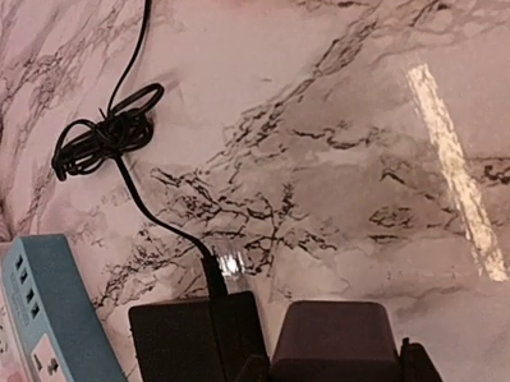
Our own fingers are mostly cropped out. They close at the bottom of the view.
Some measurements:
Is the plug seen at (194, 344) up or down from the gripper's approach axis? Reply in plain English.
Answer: Shift down.
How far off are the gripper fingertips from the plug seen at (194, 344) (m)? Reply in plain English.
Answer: It measures 0.068 m.
